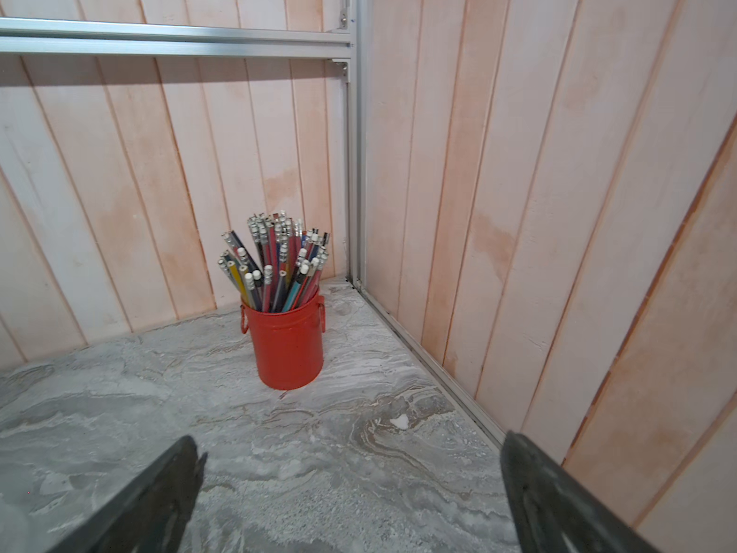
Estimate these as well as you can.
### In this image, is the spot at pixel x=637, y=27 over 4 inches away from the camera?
yes

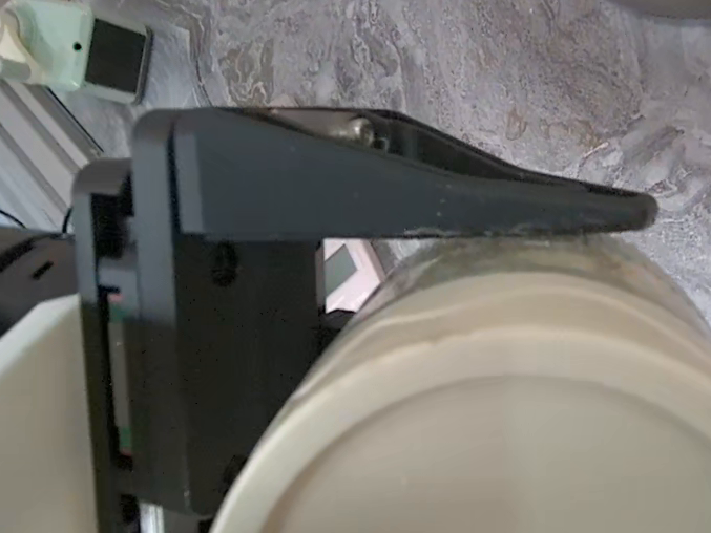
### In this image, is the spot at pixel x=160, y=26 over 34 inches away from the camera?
no

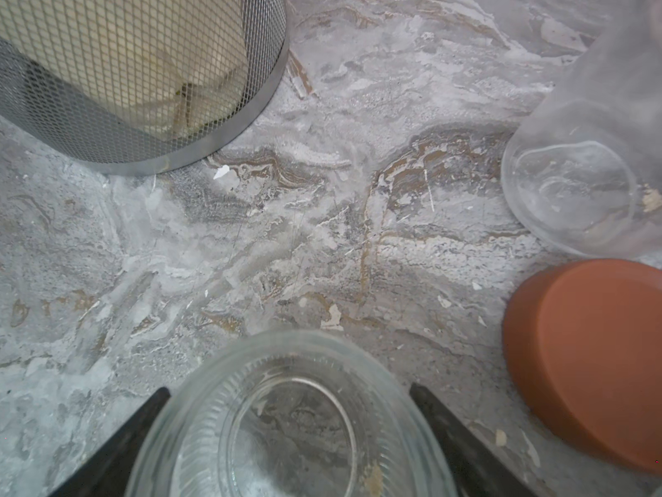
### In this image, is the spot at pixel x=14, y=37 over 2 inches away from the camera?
yes

